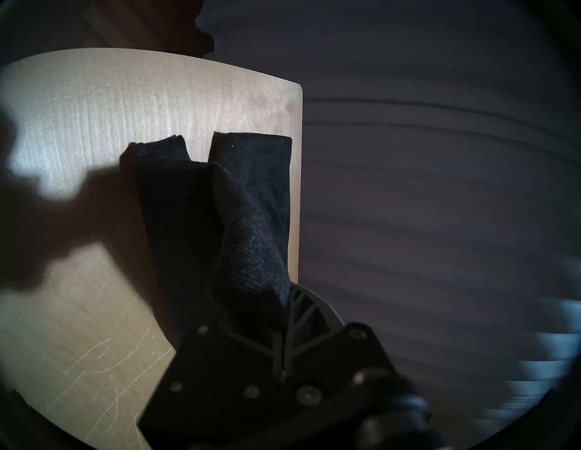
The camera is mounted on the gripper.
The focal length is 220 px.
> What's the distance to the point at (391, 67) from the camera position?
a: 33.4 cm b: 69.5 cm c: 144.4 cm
b
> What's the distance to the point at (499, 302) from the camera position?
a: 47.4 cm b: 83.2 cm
b
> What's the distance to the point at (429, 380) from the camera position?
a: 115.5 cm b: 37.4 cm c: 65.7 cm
a
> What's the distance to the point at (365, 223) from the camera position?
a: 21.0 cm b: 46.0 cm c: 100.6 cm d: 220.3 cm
c
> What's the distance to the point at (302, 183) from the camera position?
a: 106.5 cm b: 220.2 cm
a
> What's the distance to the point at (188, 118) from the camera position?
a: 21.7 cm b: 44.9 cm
a
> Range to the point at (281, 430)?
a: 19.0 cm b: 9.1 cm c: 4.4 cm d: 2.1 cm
c
